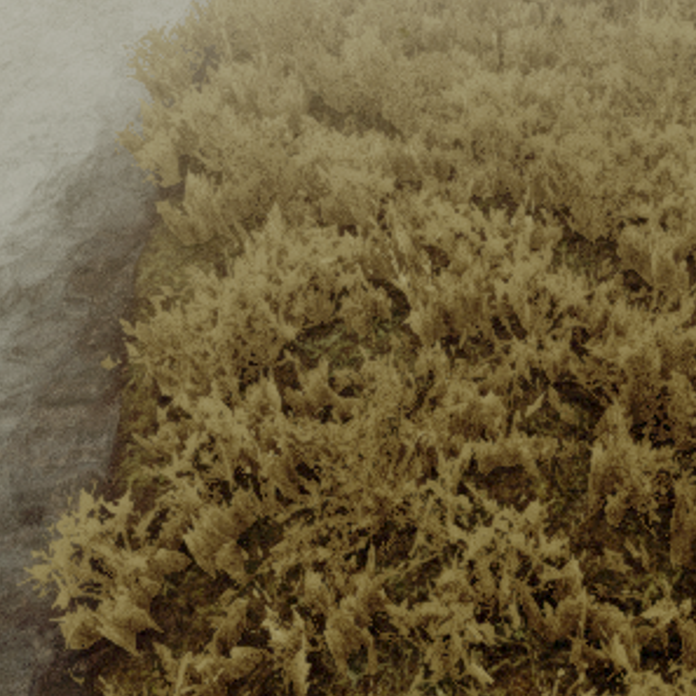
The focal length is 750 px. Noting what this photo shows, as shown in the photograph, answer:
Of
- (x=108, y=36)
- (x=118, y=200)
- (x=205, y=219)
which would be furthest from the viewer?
(x=108, y=36)

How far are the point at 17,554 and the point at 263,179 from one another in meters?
2.32

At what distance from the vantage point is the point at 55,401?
4229 mm

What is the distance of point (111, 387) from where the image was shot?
13.8ft

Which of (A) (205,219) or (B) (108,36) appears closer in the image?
(A) (205,219)

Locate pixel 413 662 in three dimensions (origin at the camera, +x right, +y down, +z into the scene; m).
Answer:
(0.27, 1.10, 3.00)

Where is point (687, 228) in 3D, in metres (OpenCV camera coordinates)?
(1.76, -0.60, 3.63)

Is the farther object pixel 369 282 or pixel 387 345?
pixel 369 282

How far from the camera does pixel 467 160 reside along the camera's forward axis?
4694mm

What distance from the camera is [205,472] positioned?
3.73 m

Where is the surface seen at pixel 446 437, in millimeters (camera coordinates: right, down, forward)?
(437, 360, 3311)

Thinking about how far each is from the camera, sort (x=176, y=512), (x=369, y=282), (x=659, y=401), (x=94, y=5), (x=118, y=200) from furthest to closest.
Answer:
(x=94, y=5) > (x=118, y=200) > (x=369, y=282) > (x=176, y=512) > (x=659, y=401)

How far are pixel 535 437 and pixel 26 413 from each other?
254 centimetres

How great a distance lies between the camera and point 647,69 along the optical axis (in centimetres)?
485

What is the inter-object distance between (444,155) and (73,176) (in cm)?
277

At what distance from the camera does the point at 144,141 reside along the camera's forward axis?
538cm

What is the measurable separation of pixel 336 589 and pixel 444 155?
2651mm

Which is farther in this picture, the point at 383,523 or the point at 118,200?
the point at 118,200

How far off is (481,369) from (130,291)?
2.16 meters

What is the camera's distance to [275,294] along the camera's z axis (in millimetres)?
3852

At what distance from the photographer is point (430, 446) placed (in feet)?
11.2

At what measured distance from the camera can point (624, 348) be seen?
3.01m

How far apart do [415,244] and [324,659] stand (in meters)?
2.08
